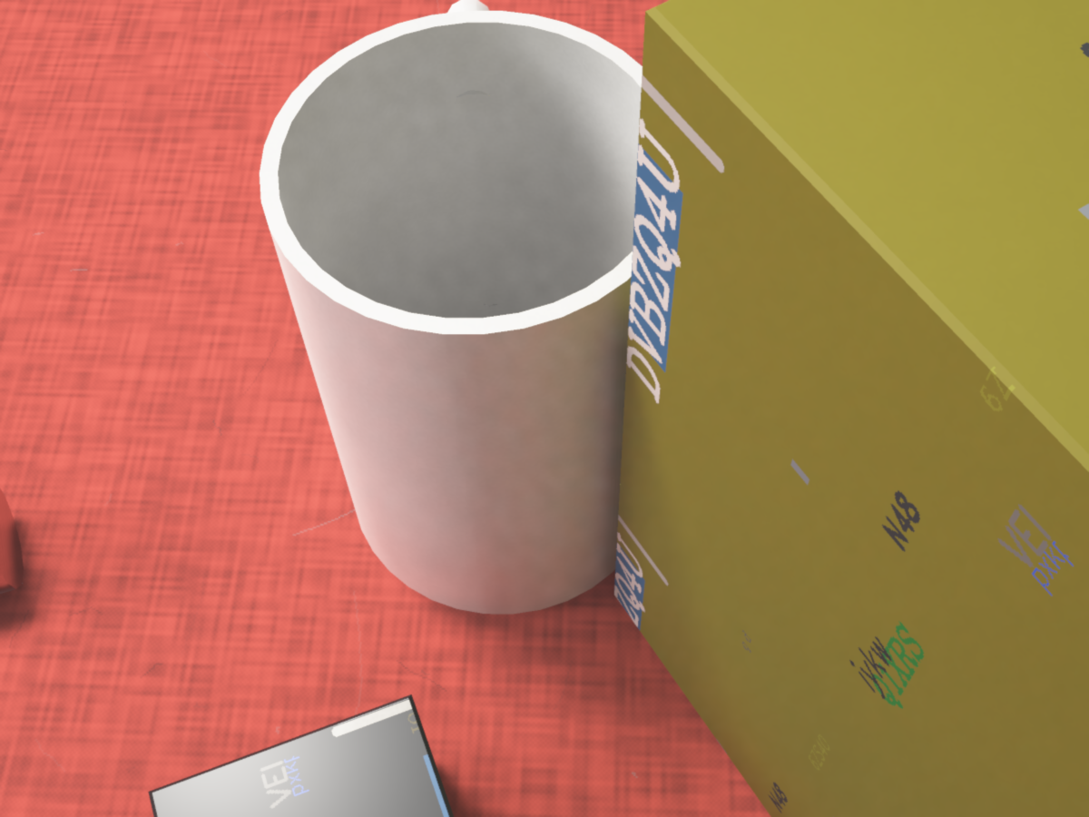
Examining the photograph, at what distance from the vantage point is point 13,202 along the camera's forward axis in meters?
0.36

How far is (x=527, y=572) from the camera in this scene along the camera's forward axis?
0.28 meters

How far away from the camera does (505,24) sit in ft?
0.80

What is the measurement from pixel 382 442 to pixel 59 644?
104 mm

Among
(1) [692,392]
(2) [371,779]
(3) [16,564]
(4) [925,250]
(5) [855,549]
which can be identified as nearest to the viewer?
(4) [925,250]

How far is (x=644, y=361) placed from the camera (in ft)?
0.70

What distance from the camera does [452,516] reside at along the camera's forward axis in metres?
0.26

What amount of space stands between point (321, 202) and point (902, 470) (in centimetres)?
13.6

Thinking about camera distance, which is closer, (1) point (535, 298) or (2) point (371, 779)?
(2) point (371, 779)

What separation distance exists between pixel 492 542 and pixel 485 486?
0.02 m

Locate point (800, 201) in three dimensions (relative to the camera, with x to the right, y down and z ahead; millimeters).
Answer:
(28, -23, 147)

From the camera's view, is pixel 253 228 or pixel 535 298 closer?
pixel 535 298

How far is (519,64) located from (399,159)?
0.03 m

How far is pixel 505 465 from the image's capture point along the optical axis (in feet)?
0.79

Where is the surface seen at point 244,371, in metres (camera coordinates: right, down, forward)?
(-0.074, -0.009, 0.334)

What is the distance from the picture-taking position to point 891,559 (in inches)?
6.66

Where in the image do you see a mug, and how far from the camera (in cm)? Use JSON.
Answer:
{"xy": [468, 225], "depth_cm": 29.0}

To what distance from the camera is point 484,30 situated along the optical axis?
244 mm
